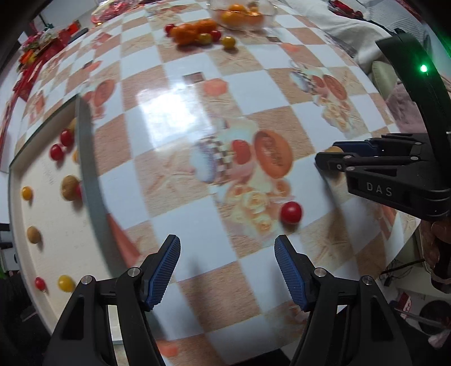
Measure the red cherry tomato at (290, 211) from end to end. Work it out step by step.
Actual size ≈ 2.1 cm
Edges: (288, 224), (293, 201)
Size in pixels = √((293 − 288)² + (224 − 201)²) = 24 px
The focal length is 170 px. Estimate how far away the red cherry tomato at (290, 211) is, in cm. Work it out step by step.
Distance = focal length × actual size ÷ size in pixels = 170 × 2.1 ÷ 24 = 14.9 cm
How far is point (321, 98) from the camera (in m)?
0.187
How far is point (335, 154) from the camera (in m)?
0.136
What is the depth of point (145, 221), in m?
0.150
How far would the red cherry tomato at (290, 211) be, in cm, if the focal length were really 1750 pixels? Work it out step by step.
Distance = focal length × actual size ÷ size in pixels = 1750 × 2.1 ÷ 24 = 153.1 cm
